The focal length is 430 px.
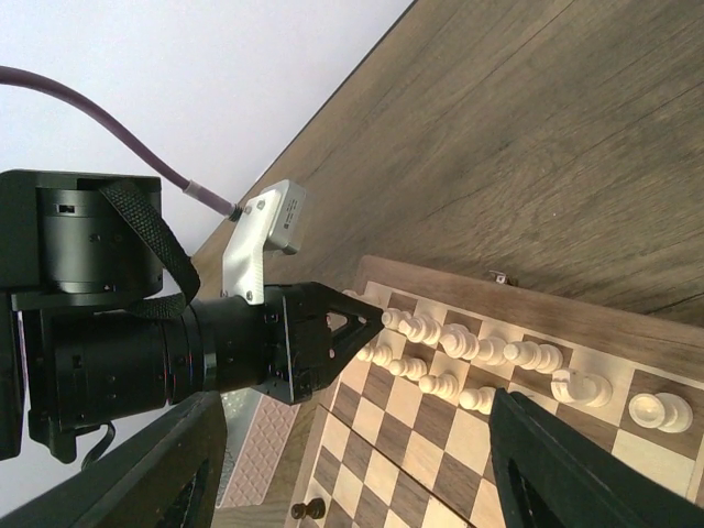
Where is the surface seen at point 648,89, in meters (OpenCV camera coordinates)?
(0.181, -0.106, 0.258)

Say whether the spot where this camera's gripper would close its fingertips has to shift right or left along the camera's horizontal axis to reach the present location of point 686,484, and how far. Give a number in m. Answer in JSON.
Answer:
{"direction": "right", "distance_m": 0.144}

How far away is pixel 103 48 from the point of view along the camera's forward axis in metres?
0.52

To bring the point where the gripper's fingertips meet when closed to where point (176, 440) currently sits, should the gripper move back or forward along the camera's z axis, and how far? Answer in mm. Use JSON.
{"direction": "back", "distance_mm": 24}

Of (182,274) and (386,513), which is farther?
(386,513)

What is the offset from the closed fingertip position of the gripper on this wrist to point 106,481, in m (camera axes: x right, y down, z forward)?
(-0.034, -0.005, -0.038)

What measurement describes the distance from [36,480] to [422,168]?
2.336ft

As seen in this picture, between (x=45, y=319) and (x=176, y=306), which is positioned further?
(x=176, y=306)

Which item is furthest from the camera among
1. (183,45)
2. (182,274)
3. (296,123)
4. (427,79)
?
(296,123)

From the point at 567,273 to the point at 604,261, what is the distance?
0.075 feet

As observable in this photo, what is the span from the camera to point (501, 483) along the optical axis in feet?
0.29

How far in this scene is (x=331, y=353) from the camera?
272 mm

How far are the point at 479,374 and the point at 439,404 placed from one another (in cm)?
3.7

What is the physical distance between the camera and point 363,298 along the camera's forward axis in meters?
0.36

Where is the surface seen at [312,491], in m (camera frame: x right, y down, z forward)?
(-0.032, 0.200, 0.375)

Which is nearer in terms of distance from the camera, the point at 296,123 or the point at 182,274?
the point at 182,274

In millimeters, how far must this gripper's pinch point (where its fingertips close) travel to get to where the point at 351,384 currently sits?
281

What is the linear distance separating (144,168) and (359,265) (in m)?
0.48

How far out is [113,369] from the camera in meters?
0.20

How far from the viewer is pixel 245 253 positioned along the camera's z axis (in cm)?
25.8

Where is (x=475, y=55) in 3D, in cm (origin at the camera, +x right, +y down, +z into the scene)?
(11.2, -18.6, 38.0)

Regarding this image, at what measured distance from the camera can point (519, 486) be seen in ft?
0.27

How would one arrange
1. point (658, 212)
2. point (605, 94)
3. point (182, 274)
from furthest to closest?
point (605, 94) > point (658, 212) > point (182, 274)

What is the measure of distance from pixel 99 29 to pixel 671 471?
64.8cm

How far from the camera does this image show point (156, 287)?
0.21 m

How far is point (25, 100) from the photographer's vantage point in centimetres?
56.4

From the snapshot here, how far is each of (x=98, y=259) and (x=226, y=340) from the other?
0.08 m
